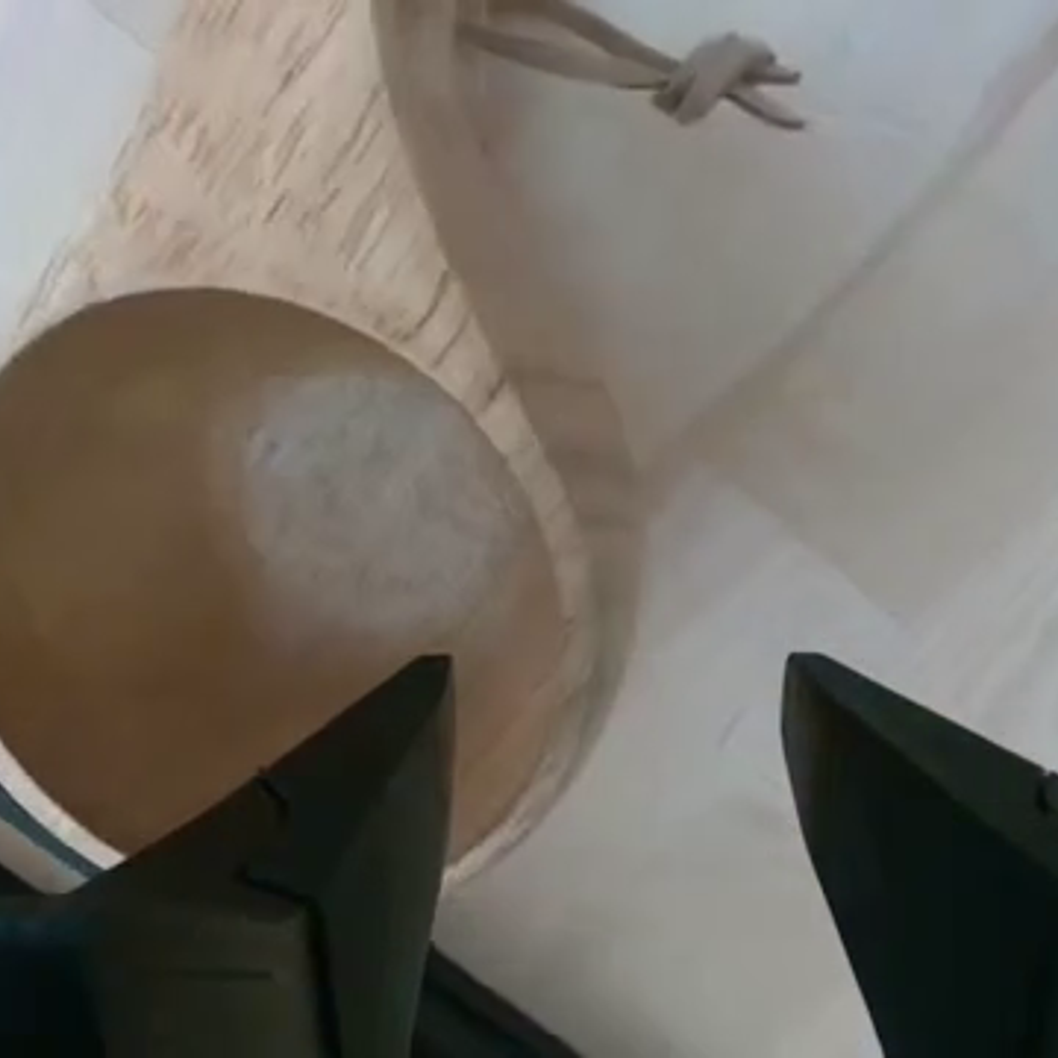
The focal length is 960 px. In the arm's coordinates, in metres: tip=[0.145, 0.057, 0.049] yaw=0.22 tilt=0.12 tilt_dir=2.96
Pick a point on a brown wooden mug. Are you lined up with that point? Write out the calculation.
Brown wooden mug: at (239, 559)
Where the gripper would land: (624, 701)
Offset right in the picture ≈ -0.073 m
Offset up in the picture ≈ -0.005 m, after correcting for the viewing angle (in raw pixels, the point is above the landing spot)
Picture right, in the arm's axes = (cos(yaw), sin(yaw)) = (cos(0.22), sin(0.22)) = (0.976, 0.218)
Picture up, in the arm's axes = (-sin(yaw), cos(yaw)) = (-0.218, 0.976)
Move = offset right × picture right + offset up × picture up = -0.073 × (0.976, 0.218) + (-0.005) × (-0.218, 0.976) = (-0.070, -0.021) m
Target = tip + move = (0.145, 0.057) + (-0.070, -0.021) = (0.075, 0.036) m
Distance to move = √((-0.070)² + (-0.021)²) = 0.073 m
Lined up (within 0.02 m)? 0.073 ≥ 0.02, so no
